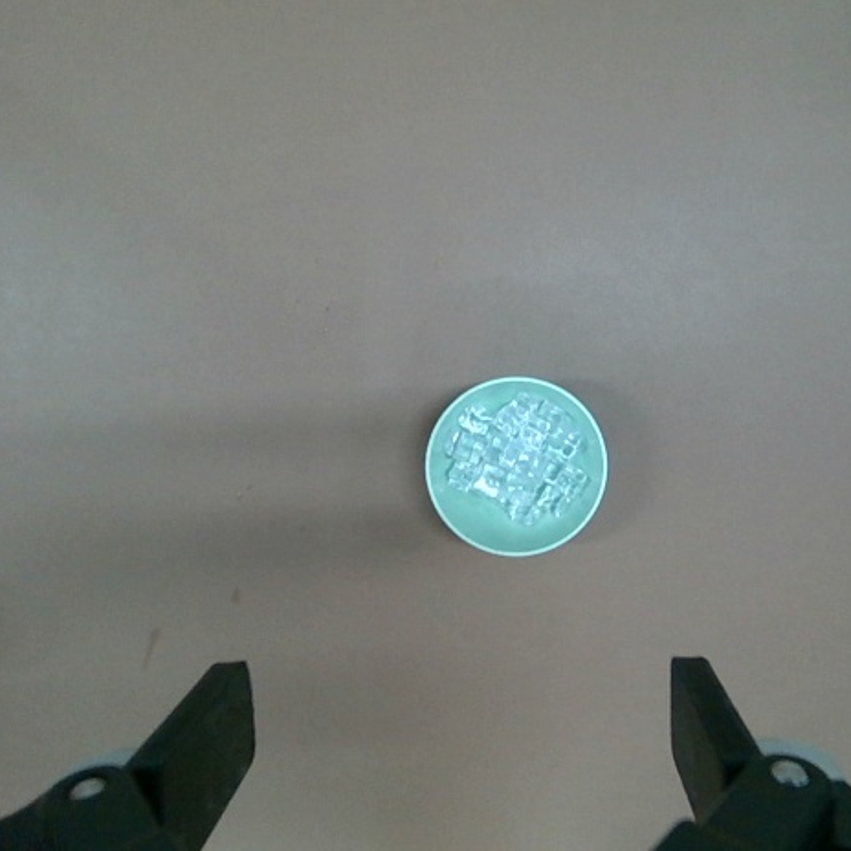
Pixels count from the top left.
The pale green bowl near [518, 468] lies at roughly 55.2 cm from the camera.
For the fingers to line up with the pale green bowl near [518, 468], the hand should shift 2.2 cm right.
